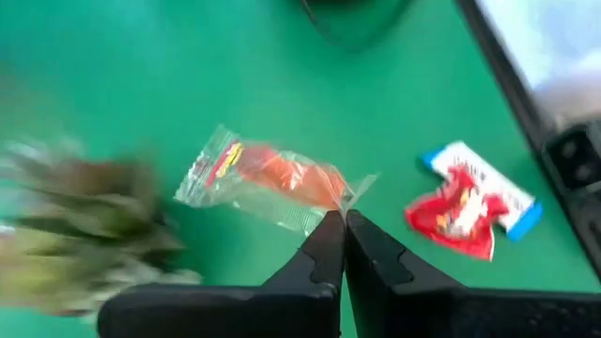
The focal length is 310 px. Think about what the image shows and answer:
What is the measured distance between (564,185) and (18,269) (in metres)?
0.370

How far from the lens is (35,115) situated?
32.5 cm

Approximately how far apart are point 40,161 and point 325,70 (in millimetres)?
235

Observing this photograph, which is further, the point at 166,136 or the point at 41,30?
the point at 41,30

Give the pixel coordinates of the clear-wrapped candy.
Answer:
(273, 178)

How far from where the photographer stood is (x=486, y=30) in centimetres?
28.9

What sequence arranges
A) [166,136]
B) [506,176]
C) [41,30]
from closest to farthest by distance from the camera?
[506,176], [166,136], [41,30]

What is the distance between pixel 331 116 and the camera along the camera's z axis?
0.278 meters

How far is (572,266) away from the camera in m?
0.212

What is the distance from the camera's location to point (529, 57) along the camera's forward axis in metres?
0.277

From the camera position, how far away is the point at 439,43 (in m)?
0.291

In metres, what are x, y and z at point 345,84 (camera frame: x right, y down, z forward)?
(0.039, -0.082, 0.288)

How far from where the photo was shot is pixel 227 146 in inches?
11.01

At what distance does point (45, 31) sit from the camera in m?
0.370

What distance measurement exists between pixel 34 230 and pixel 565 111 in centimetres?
40.7

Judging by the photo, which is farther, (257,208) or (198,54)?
(198,54)

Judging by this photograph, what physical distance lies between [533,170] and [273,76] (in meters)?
0.240

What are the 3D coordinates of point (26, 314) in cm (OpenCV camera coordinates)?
(-22.9, 11.8, 25.0)
